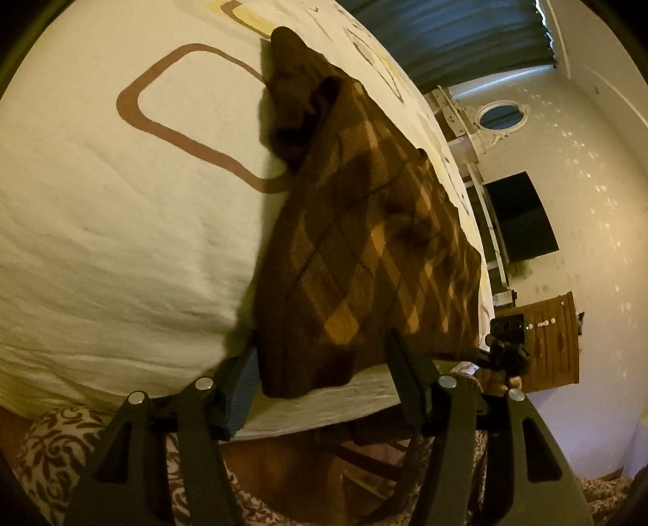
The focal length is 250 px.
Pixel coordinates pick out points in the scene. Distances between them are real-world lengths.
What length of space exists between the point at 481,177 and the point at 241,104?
8.695 feet

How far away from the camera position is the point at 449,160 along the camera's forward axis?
85.1 centimetres

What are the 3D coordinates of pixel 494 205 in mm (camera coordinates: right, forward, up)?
(1503, 1792, 594)

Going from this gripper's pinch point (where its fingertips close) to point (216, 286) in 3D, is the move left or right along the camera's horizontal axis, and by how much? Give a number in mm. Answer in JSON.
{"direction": "left", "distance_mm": 38}

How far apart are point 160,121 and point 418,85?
3.363 meters

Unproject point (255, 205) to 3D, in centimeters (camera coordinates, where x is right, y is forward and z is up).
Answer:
(-3.0, 10.1, 2.8)

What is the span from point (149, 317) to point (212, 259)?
31 mm

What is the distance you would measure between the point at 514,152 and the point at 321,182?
9.351 feet

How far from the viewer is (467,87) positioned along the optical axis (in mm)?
2148

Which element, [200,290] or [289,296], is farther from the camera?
[289,296]

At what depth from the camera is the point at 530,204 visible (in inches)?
60.75

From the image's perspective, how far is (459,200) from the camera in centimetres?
66.5

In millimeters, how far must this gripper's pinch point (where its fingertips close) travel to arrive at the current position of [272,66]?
191

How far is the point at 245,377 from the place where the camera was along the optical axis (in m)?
0.080

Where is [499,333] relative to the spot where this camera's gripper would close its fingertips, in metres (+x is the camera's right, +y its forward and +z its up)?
(0.342, 0.261, -0.087)

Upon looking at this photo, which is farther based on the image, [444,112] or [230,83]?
[444,112]

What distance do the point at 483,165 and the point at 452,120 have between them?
1.894ft

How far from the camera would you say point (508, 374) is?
0.322 metres

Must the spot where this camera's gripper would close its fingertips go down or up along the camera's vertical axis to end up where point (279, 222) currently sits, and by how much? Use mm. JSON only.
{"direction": "up", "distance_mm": 57}

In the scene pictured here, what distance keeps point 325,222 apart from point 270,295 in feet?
0.160

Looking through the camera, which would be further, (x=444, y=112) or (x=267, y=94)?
(x=444, y=112)

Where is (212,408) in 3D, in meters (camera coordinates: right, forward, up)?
(-0.036, 0.064, -0.043)

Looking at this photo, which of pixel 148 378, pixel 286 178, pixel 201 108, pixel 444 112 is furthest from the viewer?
pixel 444 112

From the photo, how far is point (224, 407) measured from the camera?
64 mm

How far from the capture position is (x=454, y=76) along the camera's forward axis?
6.741ft

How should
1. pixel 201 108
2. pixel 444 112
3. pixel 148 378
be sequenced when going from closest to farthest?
pixel 148 378
pixel 201 108
pixel 444 112

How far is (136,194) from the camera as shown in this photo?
2.45 inches
